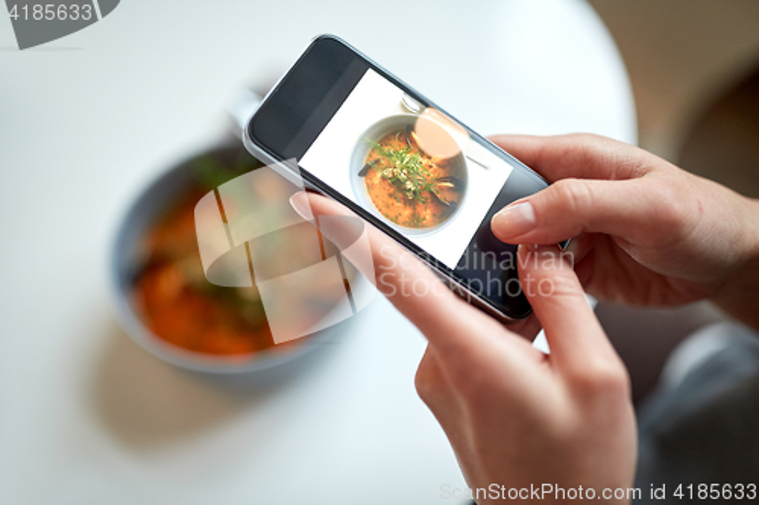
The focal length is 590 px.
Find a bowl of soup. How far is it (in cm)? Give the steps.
Position in the image: (182, 282)
Edges: (155, 179), (237, 370)
Apparent size = √((237 − 155)² + (370 − 179)²) = 208 px
Actual size ≈ 13.8 cm
Depth = focal length × actual size / apparent size = 590 × 13.8 / 208 = 39.1 cm
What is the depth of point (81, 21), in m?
0.494
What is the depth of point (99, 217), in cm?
44.3
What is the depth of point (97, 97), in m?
0.472
